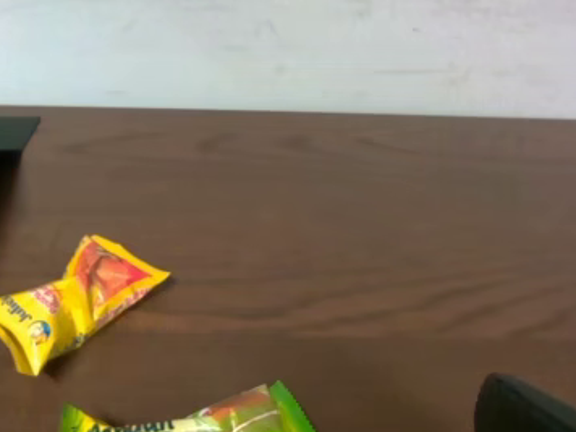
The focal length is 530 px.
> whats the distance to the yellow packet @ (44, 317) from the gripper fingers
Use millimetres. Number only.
216
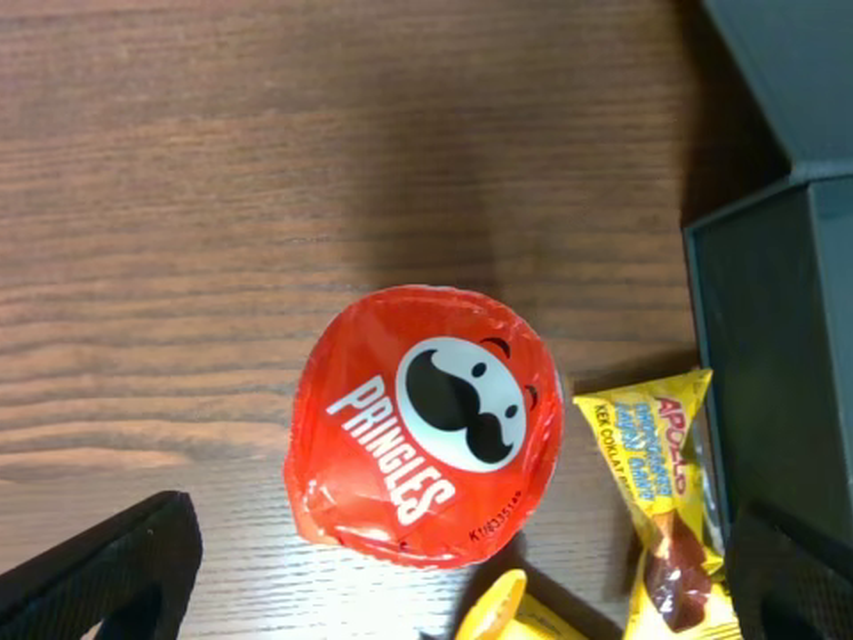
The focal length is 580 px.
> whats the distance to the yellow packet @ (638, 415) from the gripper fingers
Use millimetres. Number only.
143
